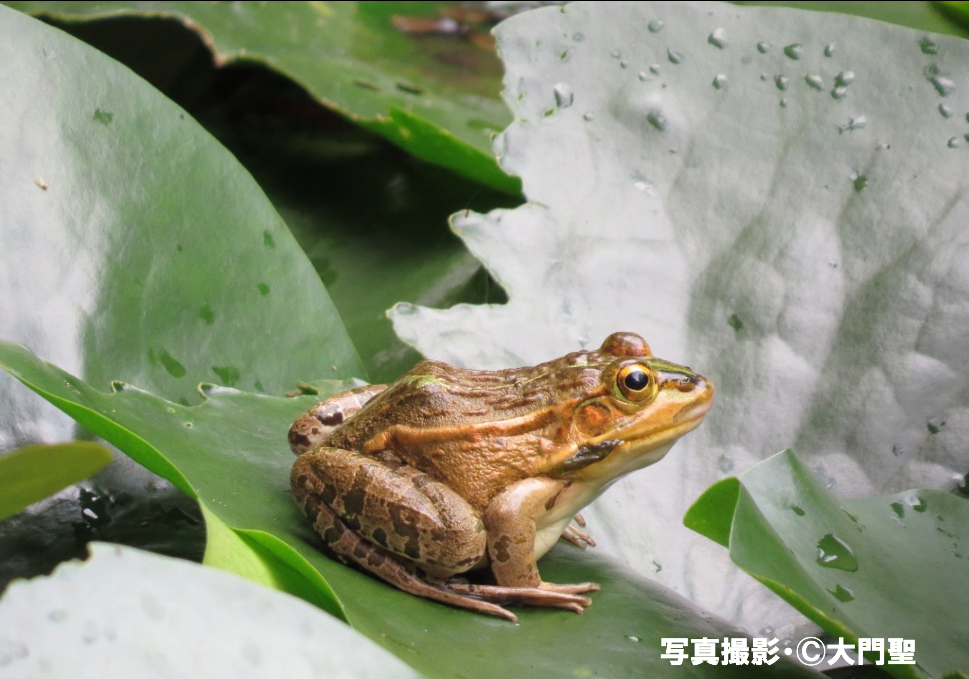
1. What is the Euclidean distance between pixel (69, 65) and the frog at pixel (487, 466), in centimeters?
9.5 cm
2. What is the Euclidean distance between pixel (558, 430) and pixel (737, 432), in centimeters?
3.2 cm
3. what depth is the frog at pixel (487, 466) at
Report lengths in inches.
8.6 in
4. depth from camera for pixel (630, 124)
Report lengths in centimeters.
25.9 cm
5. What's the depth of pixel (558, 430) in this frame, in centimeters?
22.2 cm
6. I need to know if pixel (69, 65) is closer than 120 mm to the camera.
No
